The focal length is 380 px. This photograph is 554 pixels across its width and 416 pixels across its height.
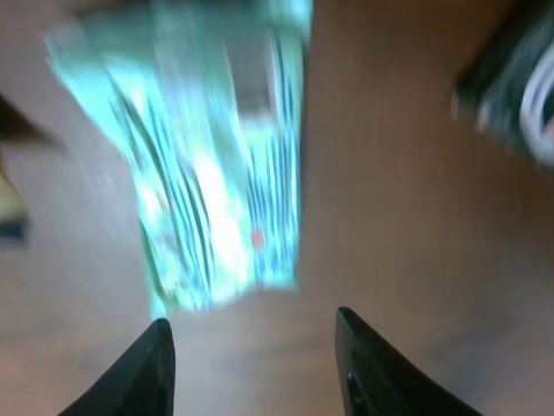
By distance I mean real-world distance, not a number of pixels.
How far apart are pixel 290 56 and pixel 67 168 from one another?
100mm

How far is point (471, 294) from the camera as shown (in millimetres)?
237

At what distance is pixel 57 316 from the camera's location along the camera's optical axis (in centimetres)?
19.7

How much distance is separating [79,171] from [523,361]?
328 mm

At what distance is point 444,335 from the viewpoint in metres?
0.261

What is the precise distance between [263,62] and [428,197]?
0.110 metres

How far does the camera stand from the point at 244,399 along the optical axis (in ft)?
0.899

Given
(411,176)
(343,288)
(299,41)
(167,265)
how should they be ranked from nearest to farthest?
(299,41)
(167,265)
(411,176)
(343,288)

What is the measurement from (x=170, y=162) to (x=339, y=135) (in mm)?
73

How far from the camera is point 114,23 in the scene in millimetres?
118

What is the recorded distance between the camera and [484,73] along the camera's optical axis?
0.142 m

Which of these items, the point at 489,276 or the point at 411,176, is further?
the point at 489,276

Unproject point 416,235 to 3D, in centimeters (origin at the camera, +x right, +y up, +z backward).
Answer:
(7.1, -1.4, -20.1)

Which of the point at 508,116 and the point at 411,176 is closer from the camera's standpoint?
the point at 508,116

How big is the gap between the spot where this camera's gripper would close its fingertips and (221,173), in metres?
0.060

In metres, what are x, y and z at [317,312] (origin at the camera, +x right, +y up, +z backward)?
(0.024, -0.062, -0.227)

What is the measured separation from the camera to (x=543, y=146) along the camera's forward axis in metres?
0.148

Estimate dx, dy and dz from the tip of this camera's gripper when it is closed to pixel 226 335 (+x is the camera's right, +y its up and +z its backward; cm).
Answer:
(-2.2, -4.4, -13.3)

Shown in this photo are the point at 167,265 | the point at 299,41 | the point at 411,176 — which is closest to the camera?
the point at 299,41

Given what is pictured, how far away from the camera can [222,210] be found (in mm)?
140

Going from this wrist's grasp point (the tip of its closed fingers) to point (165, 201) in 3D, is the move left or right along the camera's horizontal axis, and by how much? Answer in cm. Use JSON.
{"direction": "left", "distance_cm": 3.2}

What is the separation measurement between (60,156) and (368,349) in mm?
136

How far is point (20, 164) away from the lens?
143mm

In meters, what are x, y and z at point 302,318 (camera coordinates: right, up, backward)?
(0.015, -0.066, -0.228)

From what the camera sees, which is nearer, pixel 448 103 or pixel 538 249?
pixel 448 103

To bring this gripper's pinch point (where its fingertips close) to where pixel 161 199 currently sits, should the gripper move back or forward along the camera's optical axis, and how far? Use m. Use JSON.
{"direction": "forward", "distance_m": 0.039}
